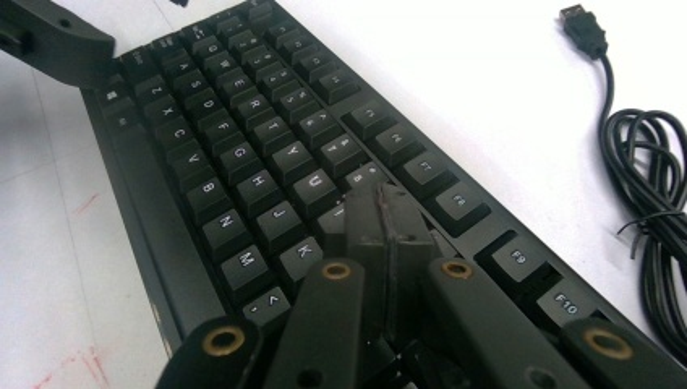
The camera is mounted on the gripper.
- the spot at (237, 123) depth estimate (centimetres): 17.1
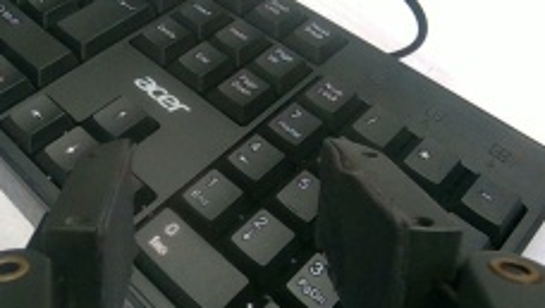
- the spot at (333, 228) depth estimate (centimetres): 9.8
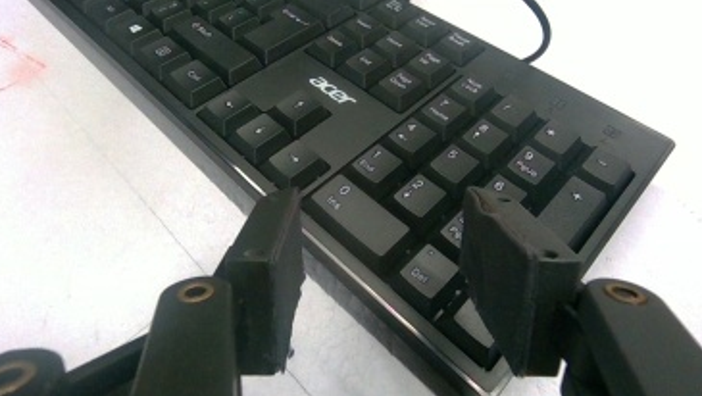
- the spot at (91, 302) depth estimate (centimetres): 13.2
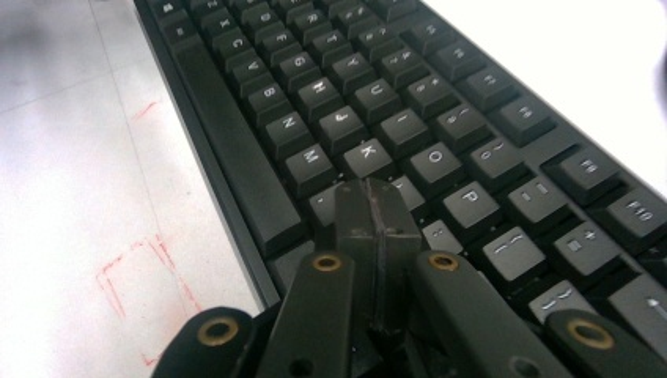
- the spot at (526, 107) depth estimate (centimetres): 12.7
